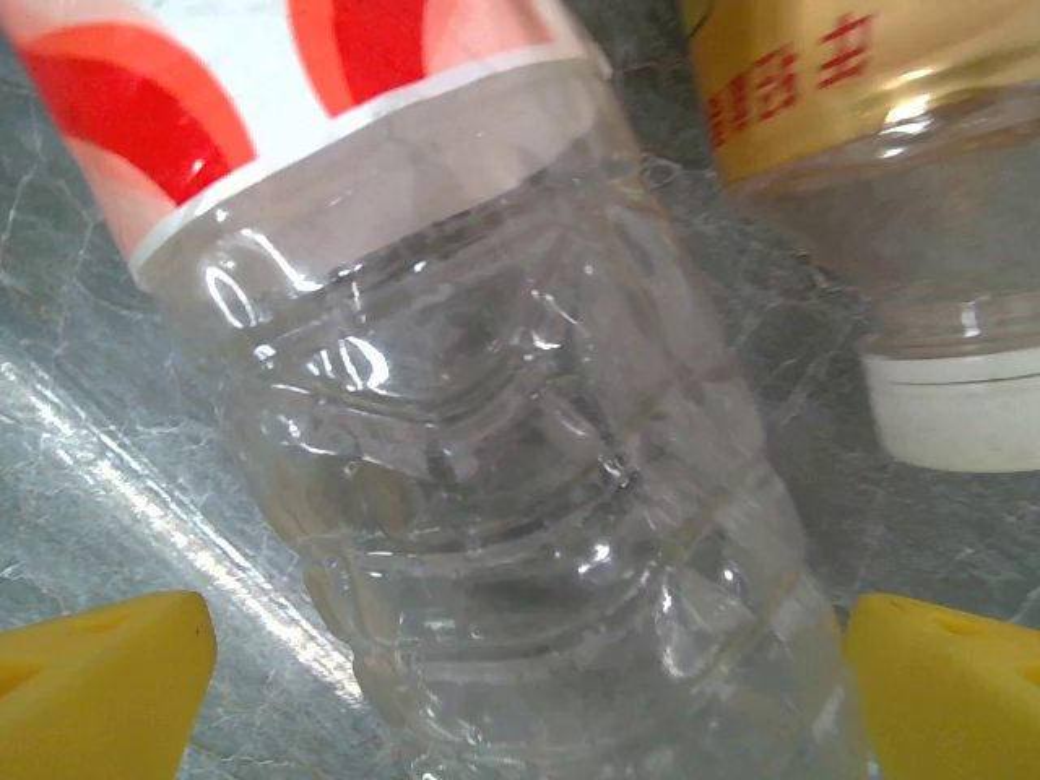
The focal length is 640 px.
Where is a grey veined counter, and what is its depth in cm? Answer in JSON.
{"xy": [98, 455], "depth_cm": 12.6}
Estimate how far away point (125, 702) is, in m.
0.075
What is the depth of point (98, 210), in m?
0.120
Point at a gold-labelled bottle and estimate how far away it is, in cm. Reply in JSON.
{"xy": [910, 212], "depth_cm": 7.6}
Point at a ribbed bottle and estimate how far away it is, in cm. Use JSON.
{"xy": [537, 488], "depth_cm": 10.9}
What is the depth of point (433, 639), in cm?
11.5
